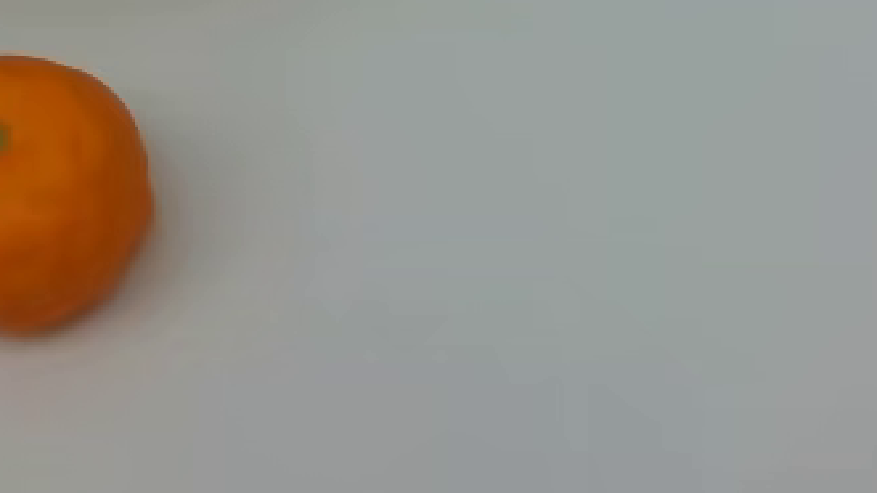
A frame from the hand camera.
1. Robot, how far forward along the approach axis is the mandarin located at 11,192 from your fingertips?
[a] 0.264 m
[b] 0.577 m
a
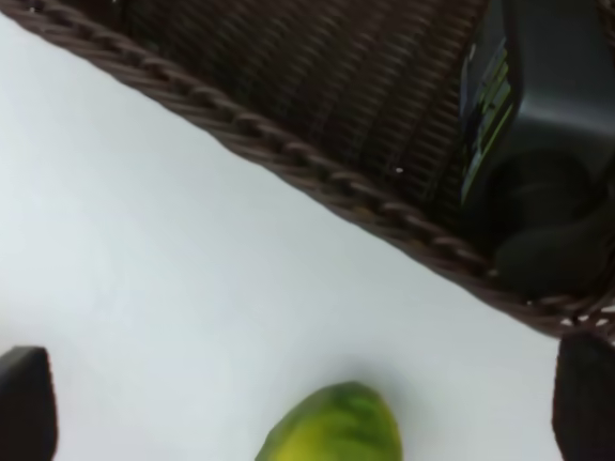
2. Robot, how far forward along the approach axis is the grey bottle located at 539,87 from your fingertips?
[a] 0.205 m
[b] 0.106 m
b
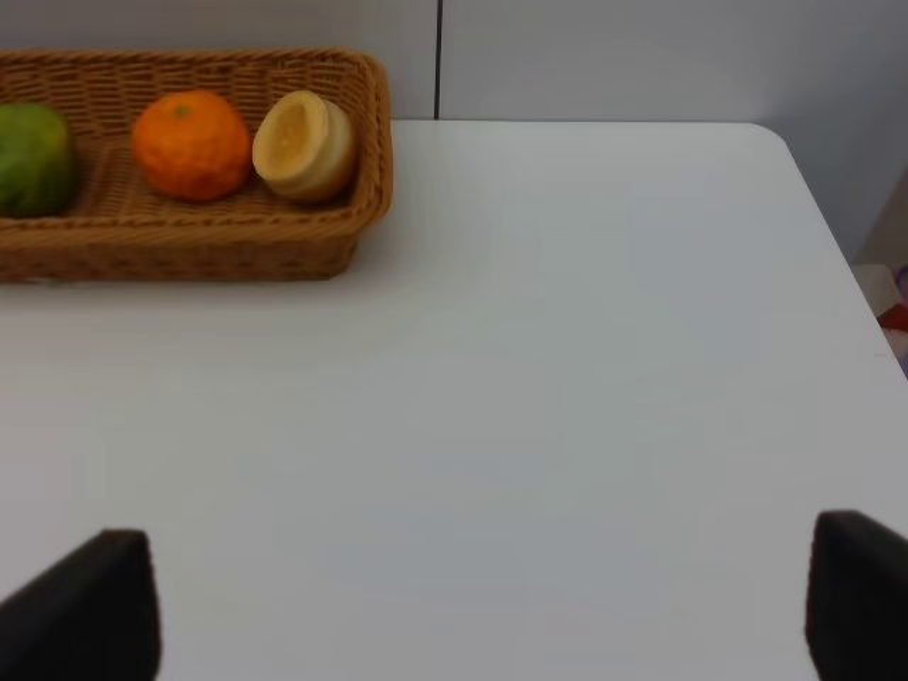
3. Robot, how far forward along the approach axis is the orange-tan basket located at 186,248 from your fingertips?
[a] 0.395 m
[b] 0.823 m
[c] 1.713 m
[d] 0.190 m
a
